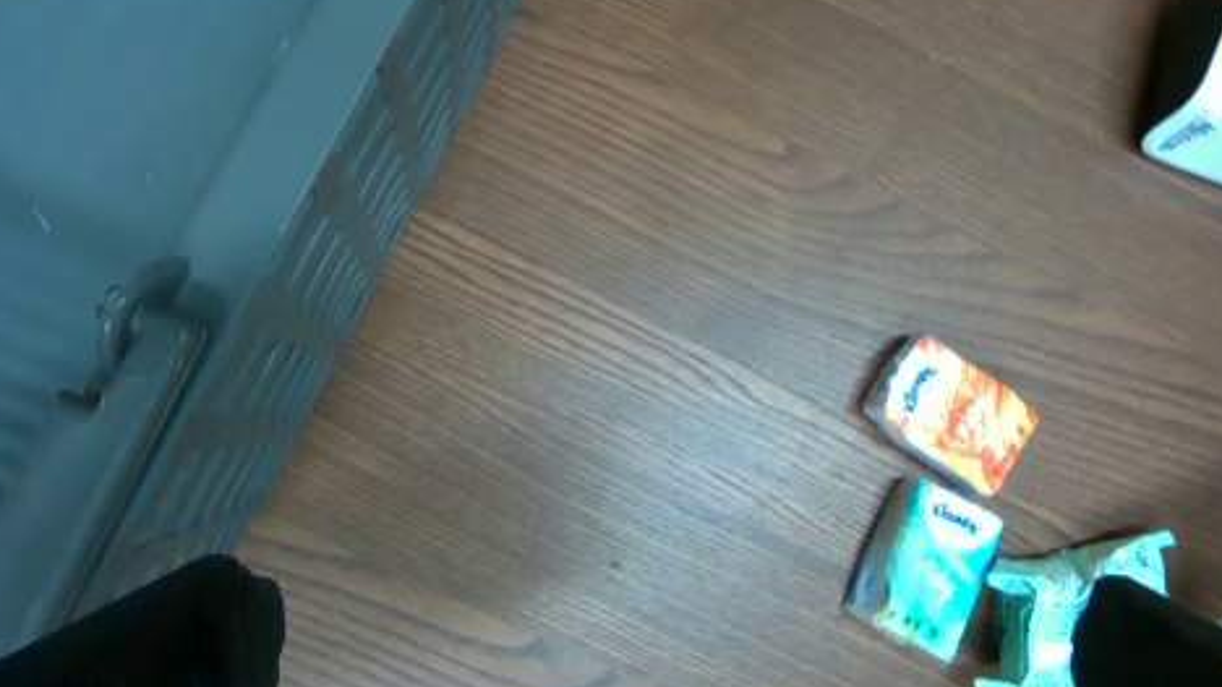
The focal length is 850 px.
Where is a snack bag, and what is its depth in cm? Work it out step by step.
Position in the image: (956, 416)
Endpoints: (885, 369), (1015, 457)
Apparent size = sqrt((1015 - 885)^2 + (457 - 369)^2) = 157 px
Real size ≈ 7.8 cm
Distance from the camera = focal length * real size / apparent size = 850 * 7.8 / 157 = 42.2 cm
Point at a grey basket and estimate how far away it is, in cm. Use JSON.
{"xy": [165, 24], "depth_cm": 39.3}
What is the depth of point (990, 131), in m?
0.483
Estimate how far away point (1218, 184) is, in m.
0.501
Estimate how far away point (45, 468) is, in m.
0.163
